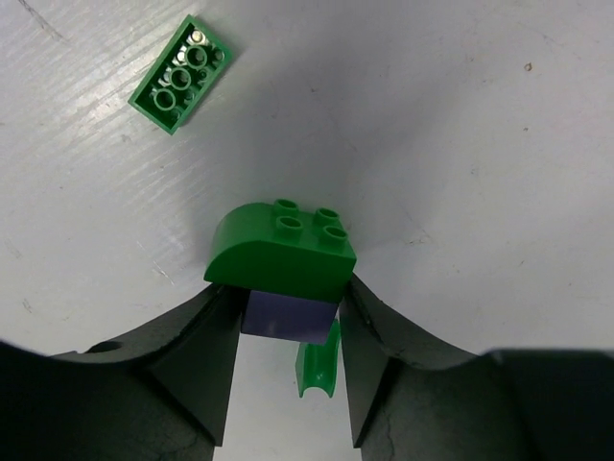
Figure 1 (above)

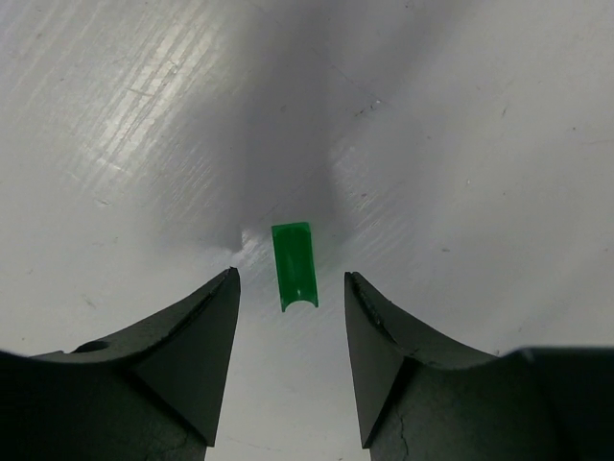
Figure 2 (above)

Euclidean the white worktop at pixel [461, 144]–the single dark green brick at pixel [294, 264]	3.3 inches
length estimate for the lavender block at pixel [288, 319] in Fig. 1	1.2 inches
